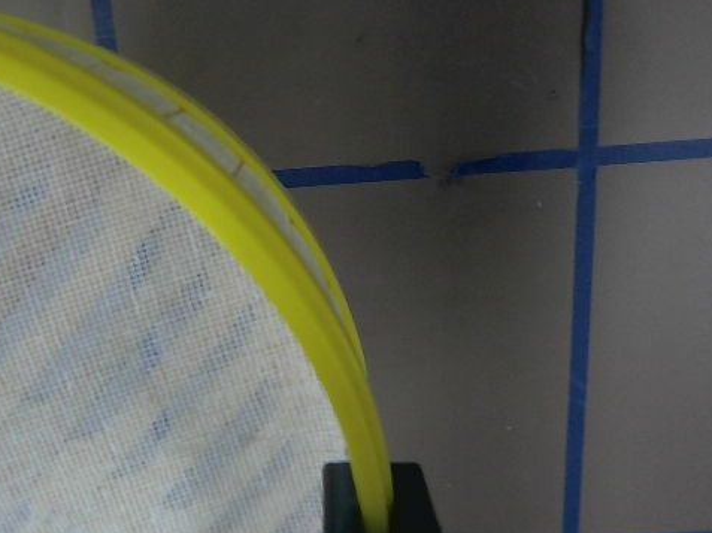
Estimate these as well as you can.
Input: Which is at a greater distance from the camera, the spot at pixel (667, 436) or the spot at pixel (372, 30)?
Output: spot at pixel (667, 436)
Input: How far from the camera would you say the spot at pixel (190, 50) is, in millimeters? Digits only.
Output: 334
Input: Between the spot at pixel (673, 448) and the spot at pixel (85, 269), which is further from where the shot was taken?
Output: spot at pixel (673, 448)
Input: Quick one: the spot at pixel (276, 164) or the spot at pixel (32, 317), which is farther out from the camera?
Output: spot at pixel (276, 164)
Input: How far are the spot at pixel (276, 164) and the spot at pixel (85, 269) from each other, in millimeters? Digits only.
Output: 212
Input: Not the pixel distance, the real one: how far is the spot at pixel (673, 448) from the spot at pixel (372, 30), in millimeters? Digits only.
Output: 295
